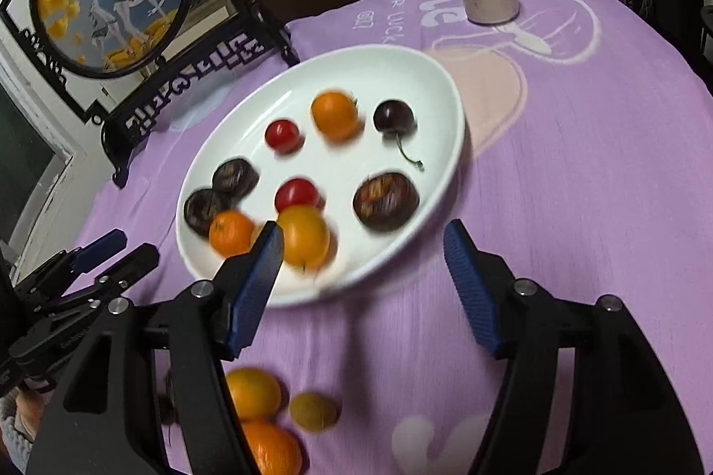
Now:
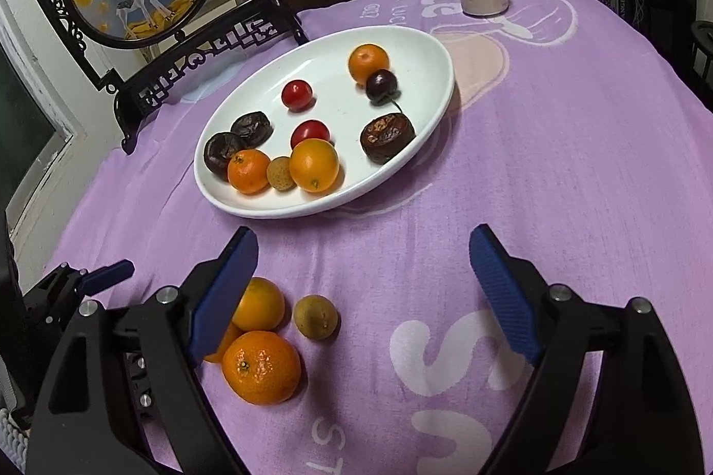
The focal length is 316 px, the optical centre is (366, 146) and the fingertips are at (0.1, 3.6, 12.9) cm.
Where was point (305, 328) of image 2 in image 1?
[302, 424]
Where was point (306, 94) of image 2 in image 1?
[292, 136]
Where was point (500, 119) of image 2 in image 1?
[520, 171]
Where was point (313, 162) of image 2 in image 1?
[299, 238]
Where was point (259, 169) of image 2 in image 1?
[243, 238]
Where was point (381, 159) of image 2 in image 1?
[378, 230]
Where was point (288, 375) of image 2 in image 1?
[287, 470]
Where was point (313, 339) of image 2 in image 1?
[312, 430]
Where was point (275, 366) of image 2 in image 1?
[274, 463]
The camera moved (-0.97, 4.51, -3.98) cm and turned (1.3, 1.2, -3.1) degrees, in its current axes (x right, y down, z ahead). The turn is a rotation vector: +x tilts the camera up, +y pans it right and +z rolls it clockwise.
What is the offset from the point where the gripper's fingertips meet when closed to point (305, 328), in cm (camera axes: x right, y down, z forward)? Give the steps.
In image 1: (302, 424)
Lens distortion: too large to triangulate
Estimated depth ≈ 14.8 cm
Right of the camera ≈ -3.3 cm
Down from the camera ≈ 9.8 cm
From the fingertips = (right, down, depth) - fingertips = (-3.3, 9.8, 14.8) - (0.1, 3.6, 12.9) = (-3.4, 6.2, 1.9) cm
If I closed now, would that point be between the fingertips? no
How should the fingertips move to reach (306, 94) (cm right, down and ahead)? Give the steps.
In image 1: (292, 136)
Lens distortion: small
With the camera's turn undone = (292, 136) rotated by (-1.3, -1.2, 3.1) degrees = (285, 139)
Disparity in y = 139 - 94 = 45 px
Pixels from centre = 139 - 146 = -7 px
Depth = (focal length × move down - pixels from centre × move ahead) / disparity = (316 × 4.51 - (-7) × (-3.98)) / 45 = (1425.16 - 27.86) / 45 = 1397.3 / 45 = 31.1 cm
Right of the camera ≈ -6.1 cm
Down from the camera ≈ -5.2 cm
From the fingertips = (right, down, depth) - fingertips = (-6.1, -5.2, 31.1) - (0.1, 3.6, 12.9) = (-6.2, -8.8, 18.2) cm
If I closed now, would that point be between the fingertips? no
